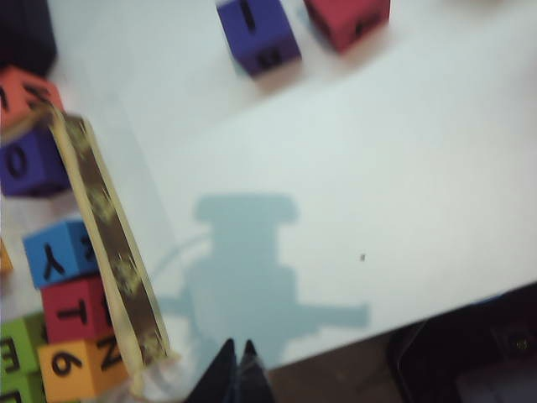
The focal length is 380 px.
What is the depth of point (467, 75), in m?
0.309
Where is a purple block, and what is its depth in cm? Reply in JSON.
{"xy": [260, 37], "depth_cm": 30.3}
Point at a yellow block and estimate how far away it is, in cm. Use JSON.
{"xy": [79, 368], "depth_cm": 32.3}
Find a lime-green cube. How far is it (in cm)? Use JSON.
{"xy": [23, 333], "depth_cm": 33.8}
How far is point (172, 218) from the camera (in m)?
0.366
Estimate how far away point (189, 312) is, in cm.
35.6
